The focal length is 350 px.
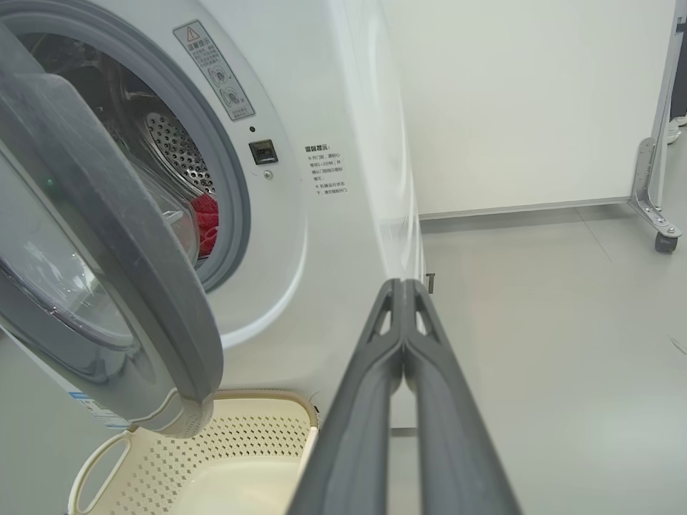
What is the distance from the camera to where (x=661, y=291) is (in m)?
0.60

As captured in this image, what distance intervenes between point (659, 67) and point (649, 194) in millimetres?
294

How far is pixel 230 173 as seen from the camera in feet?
1.06

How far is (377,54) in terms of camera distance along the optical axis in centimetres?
38.5

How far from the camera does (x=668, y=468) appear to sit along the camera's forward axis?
375mm

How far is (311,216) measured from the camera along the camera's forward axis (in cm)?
31.9

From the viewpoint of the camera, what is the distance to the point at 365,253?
1.094 feet

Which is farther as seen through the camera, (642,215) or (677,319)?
(642,215)

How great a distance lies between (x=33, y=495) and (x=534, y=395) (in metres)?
0.79

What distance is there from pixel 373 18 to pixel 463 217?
0.72m

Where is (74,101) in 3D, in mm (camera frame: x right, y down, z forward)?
(-114, -66, 159)

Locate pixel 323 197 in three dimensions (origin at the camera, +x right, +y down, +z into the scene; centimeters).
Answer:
(-1.7, -5.2, 30.7)

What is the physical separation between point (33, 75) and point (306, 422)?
425mm

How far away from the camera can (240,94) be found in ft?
0.92

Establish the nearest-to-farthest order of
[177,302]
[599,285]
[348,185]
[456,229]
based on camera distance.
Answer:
[177,302], [348,185], [599,285], [456,229]

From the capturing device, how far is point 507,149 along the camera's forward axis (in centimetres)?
79.9

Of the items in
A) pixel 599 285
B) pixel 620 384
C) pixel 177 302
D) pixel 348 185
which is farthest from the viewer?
pixel 599 285

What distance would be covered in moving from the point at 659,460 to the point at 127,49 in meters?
0.70

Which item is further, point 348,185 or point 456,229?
point 456,229

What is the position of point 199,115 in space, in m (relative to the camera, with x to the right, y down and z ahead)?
(-0.115, -0.114, 0.295)

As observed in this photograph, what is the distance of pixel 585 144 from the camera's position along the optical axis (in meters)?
0.75

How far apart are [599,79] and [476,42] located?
27.6 centimetres
